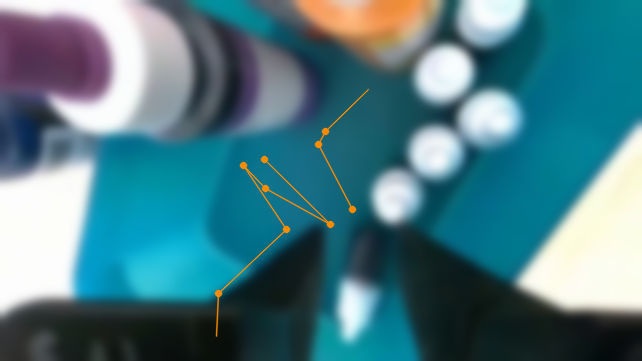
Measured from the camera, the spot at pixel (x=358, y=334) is seventeen centimetres away.
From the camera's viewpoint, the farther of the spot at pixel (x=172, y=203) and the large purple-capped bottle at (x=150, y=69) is the spot at pixel (x=172, y=203).
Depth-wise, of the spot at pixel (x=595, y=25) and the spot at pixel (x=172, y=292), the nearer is the spot at pixel (x=595, y=25).
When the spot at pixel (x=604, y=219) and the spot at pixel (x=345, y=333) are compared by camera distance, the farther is the spot at pixel (x=345, y=333).
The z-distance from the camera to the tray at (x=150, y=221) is fifteen centimetres.
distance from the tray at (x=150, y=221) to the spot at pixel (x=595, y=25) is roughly twenty centimetres
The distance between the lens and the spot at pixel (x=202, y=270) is seventeen centimetres.
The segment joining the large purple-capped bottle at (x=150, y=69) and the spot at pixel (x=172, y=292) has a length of twelve centimetres.
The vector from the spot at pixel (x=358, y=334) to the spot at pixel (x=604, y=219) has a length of twelve centimetres.
